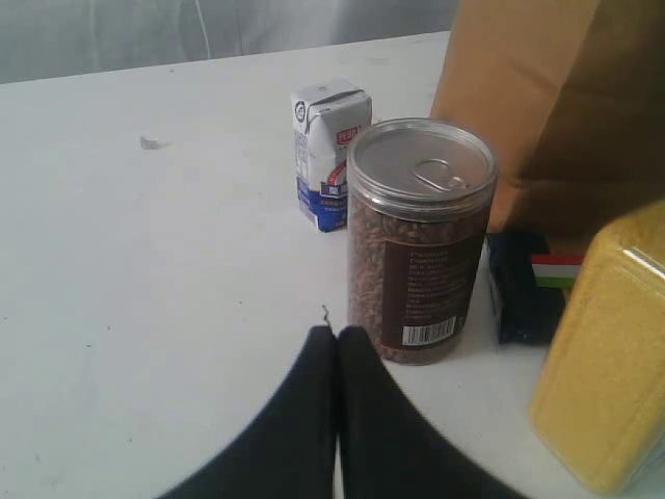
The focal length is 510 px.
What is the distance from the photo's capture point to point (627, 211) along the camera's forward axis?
366mm

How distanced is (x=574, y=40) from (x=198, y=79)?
0.463 m

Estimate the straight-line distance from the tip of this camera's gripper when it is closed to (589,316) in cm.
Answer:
13.5

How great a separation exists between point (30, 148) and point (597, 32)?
0.495m

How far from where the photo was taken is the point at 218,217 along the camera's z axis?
0.415m

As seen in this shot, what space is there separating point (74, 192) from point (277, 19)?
0.441m

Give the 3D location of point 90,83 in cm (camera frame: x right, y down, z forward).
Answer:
(-28.9, -17.2, 62.2)

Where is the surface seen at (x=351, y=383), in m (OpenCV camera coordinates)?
(0.004, 0.027, 0.090)

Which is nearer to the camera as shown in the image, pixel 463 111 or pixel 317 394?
pixel 317 394

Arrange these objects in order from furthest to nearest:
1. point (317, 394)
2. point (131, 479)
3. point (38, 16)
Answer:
point (38, 16), point (131, 479), point (317, 394)

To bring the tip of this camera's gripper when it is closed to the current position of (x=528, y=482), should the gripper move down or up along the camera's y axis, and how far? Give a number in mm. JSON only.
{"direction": "down", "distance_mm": 90}

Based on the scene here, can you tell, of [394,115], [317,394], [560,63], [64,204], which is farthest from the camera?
[394,115]

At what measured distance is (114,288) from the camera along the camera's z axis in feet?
1.156

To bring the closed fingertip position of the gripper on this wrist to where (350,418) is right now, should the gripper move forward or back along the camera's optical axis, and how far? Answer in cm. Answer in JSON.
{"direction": "back", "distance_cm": 4.0}

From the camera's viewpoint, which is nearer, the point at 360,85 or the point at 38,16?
the point at 360,85

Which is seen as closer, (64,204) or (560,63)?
(560,63)

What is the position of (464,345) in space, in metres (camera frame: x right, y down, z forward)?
(0.081, 0.072, 0.311)

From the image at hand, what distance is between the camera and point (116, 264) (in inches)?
14.62

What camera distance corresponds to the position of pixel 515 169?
33.9 centimetres

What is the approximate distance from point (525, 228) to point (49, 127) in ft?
1.569

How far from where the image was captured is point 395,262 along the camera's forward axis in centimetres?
25.1

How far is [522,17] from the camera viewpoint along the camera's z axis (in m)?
0.293

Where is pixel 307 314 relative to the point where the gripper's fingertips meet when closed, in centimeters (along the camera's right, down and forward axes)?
(-1.7, 2.5, 21.2)

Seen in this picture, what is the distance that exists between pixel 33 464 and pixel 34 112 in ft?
1.418

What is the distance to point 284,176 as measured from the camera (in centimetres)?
46.2

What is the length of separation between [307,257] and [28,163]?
298mm

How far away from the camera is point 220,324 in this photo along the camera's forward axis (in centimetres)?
32.6
